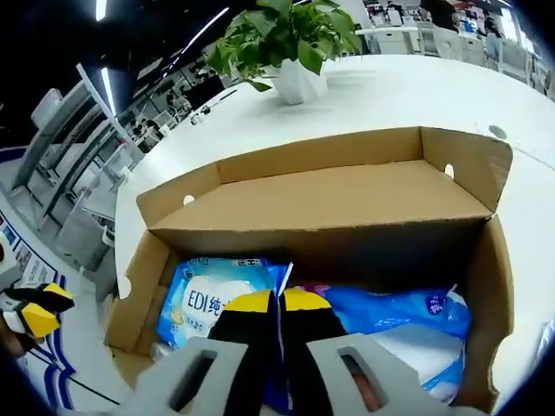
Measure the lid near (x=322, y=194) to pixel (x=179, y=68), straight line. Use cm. 630.8 cm
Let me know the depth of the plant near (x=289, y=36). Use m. 0.279 m
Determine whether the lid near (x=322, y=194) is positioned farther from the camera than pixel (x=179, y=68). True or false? false
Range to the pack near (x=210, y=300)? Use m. 0.153 m
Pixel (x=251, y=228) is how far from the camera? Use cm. 11.8 cm
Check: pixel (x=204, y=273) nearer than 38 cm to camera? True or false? true
